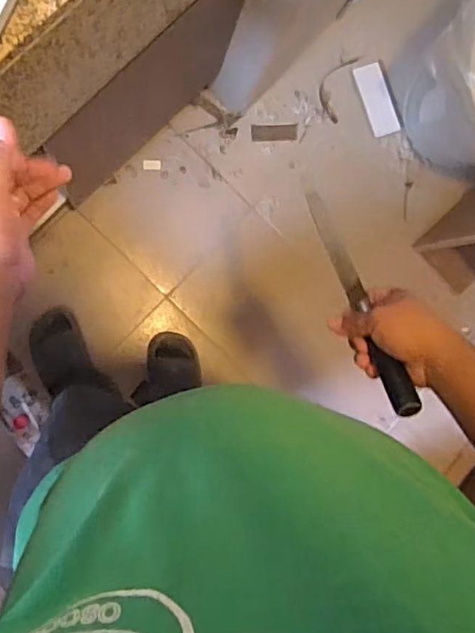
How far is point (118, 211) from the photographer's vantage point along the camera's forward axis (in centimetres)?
135.4

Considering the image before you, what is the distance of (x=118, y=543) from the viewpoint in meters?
0.287

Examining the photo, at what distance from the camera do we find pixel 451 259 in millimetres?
1467

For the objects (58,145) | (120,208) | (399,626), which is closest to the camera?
(399,626)

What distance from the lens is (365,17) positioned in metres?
1.431

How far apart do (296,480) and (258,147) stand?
123.3 cm

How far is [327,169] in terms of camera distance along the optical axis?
4.798ft

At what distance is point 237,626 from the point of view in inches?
8.98

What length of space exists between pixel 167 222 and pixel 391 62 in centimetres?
69.8

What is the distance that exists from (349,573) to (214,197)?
48.76 inches

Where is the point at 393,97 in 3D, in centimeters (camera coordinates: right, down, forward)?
(38.9, -55.0, 145.4)

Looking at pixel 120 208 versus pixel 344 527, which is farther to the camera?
pixel 120 208

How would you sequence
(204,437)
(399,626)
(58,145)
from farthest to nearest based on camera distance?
1. (58,145)
2. (204,437)
3. (399,626)

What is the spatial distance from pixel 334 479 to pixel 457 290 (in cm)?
130.3

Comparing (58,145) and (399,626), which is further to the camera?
(58,145)

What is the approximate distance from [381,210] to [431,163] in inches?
6.43

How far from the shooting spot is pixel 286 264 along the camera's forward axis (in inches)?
56.98

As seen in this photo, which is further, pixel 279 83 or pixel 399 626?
pixel 279 83

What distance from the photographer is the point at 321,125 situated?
57.02 inches

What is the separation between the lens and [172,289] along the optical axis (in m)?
1.384

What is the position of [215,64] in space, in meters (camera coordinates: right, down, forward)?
(-0.052, -0.592, 1.329)

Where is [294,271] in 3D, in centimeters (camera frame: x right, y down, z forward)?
(13.9, -11.4, 145.0)

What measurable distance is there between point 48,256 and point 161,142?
381 mm
